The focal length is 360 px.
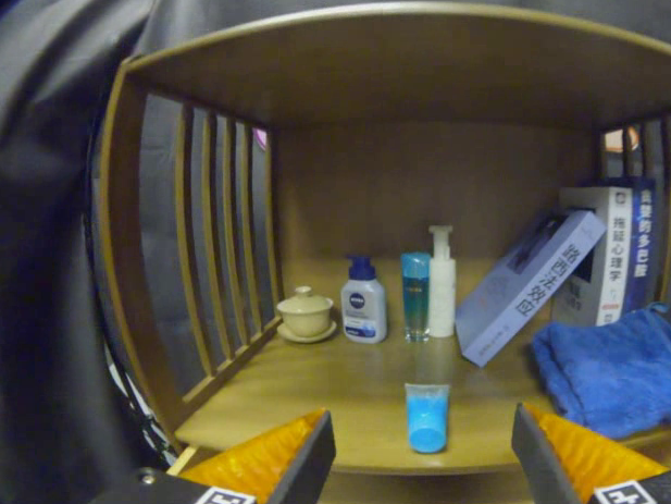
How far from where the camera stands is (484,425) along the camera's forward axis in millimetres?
269

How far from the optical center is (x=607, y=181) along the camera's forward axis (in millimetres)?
361

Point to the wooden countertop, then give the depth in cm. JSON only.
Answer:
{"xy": [352, 385], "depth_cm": 37.6}

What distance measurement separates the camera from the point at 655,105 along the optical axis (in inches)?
9.68

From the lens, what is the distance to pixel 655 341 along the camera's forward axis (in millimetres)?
246

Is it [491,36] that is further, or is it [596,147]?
[596,147]

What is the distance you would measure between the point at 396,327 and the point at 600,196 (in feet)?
1.227

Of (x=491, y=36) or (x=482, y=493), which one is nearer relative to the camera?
(x=491, y=36)

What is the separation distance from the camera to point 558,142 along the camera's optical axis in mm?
466

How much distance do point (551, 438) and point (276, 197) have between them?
547mm

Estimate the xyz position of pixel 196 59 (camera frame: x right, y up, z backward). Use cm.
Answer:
(-13.0, 18.4, -24.1)

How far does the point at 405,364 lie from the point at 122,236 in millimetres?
359

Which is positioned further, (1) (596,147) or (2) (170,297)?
(2) (170,297)

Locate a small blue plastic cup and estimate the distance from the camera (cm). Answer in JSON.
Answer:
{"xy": [427, 417], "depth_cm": 25.3}

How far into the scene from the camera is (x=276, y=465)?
10.0 cm

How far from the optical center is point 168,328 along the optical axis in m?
0.626

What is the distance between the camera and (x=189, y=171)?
346 mm

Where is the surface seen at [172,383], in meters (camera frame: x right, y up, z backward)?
(-0.166, -0.136, -0.296)

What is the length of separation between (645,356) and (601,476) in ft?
0.959
